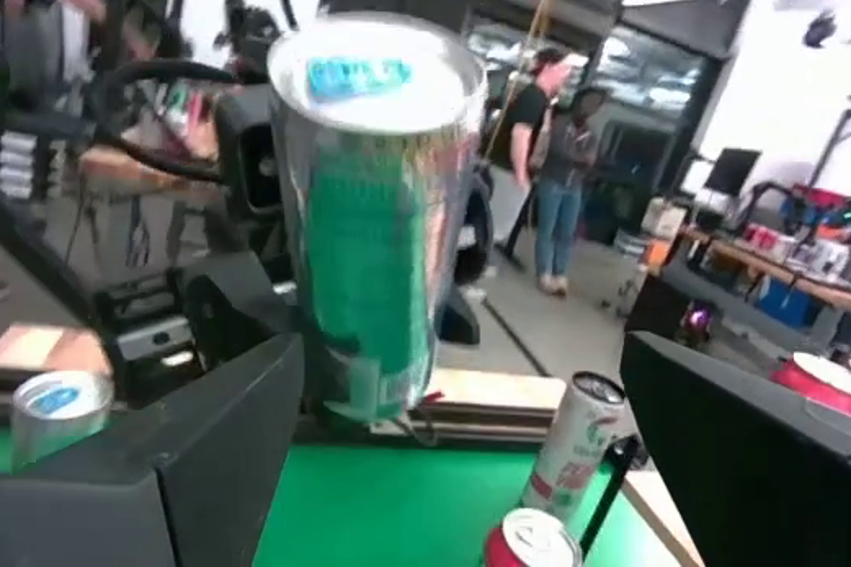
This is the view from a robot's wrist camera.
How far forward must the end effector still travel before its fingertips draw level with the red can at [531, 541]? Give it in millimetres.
162
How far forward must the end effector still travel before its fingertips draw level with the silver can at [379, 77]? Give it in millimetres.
42
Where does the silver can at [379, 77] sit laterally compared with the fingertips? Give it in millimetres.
22 left
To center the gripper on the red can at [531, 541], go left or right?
right
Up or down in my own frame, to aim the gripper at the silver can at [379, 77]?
up
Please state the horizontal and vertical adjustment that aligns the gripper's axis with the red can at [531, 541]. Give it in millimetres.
59 right, 232 down
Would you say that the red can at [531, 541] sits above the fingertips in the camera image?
no
